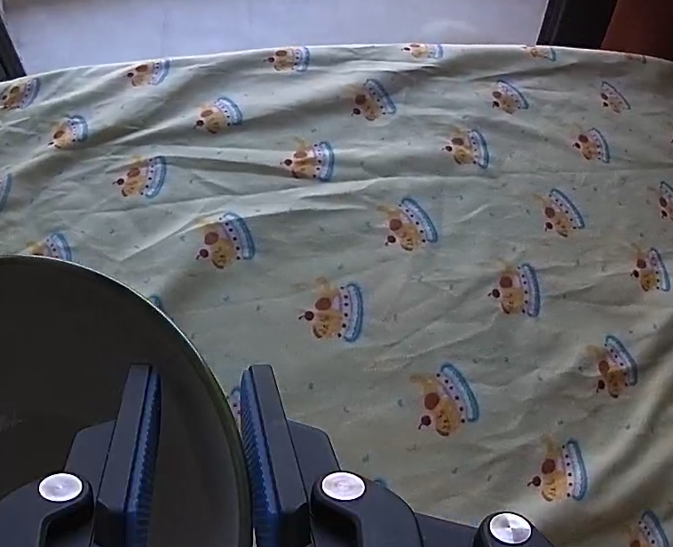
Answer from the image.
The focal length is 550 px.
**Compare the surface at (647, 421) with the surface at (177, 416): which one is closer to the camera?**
surface at (177, 416)

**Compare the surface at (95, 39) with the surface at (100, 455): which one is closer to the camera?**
surface at (100, 455)

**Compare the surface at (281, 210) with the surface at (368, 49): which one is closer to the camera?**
surface at (281, 210)

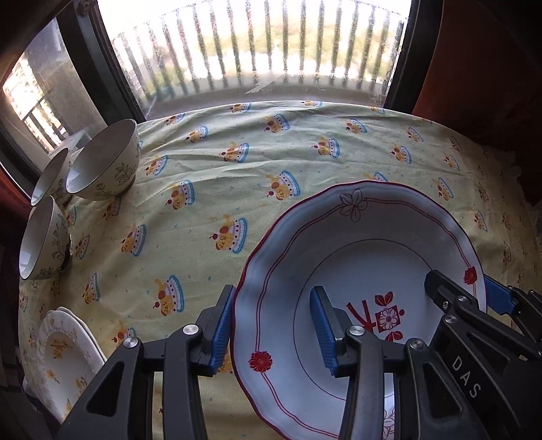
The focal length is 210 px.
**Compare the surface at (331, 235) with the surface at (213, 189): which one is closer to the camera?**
surface at (331, 235)

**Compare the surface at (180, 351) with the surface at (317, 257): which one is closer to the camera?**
surface at (180, 351)

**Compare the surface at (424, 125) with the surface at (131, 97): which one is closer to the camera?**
surface at (424, 125)

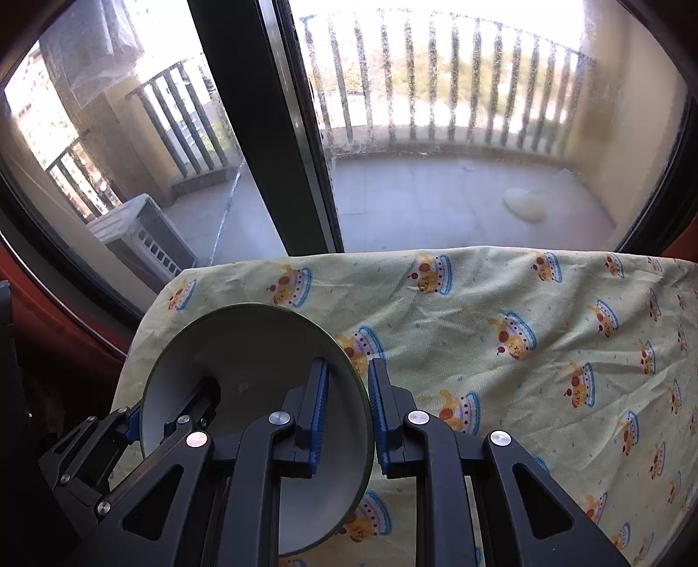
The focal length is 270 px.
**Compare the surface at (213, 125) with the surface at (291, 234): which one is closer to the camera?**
surface at (291, 234)

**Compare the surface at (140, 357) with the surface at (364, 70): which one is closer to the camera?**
surface at (140, 357)

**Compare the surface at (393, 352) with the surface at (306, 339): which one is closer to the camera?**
surface at (306, 339)

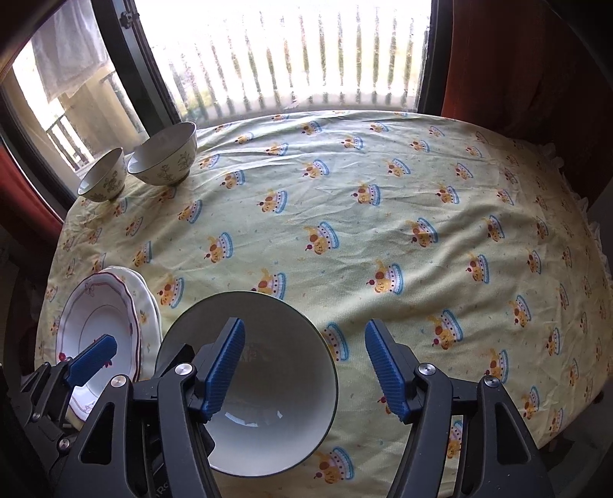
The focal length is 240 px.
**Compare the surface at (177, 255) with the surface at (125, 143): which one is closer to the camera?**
surface at (177, 255)

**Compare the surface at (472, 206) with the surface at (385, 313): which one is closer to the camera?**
surface at (385, 313)

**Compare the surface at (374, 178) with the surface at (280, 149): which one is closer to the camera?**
surface at (374, 178)

